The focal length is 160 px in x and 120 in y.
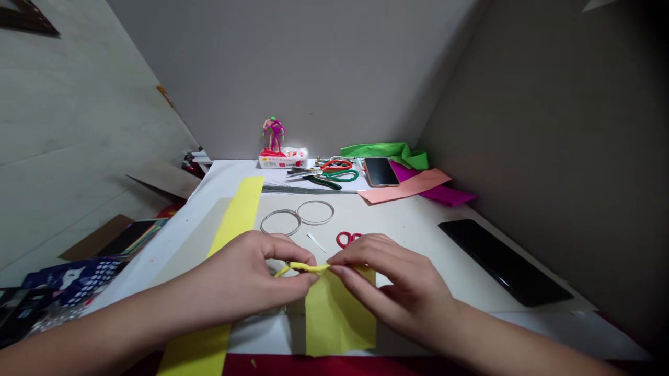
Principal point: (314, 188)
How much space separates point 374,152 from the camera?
23.30 inches

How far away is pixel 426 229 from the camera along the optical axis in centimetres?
32.1

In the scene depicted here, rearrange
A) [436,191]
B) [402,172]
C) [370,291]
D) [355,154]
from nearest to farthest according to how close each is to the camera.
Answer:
[370,291], [436,191], [402,172], [355,154]

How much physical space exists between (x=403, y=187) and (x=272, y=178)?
0.382m

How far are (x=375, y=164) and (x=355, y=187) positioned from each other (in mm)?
409

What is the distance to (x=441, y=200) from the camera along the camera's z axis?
0.379 meters

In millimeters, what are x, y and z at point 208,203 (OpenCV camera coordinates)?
(-266, 51, 408)

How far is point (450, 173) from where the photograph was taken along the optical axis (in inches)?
17.34

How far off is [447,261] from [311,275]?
25.2cm

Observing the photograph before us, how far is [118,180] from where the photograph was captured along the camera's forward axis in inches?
45.09

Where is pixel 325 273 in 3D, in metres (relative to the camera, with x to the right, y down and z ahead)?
(0.011, 0.116, 0.166)

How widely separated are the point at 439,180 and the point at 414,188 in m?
0.078

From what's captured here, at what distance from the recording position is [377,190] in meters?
0.435

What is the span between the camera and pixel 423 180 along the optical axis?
0.449 meters

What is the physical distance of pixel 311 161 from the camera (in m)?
0.623

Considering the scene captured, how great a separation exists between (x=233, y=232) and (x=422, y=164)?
55.3 cm

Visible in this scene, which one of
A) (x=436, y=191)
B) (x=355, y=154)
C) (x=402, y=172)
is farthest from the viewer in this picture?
(x=355, y=154)

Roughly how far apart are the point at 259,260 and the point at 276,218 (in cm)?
21.7

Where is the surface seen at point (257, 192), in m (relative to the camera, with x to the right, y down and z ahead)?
(-0.155, 0.014, 0.443)

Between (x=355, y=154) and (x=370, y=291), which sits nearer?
(x=370, y=291)

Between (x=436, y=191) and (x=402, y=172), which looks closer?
(x=436, y=191)

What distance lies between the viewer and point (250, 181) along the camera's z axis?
0.496 m

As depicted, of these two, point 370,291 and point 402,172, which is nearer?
point 370,291
